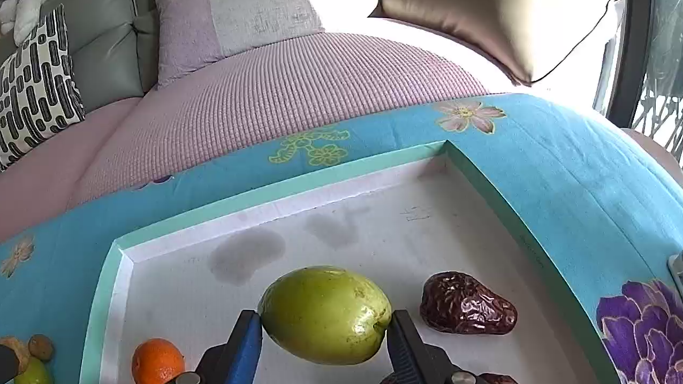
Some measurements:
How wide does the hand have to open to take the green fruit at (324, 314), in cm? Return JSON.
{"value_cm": 4.6}
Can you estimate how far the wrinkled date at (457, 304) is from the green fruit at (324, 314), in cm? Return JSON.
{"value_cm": 8.0}
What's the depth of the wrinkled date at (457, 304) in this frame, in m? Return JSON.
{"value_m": 0.149}
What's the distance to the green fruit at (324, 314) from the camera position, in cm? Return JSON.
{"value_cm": 10.5}
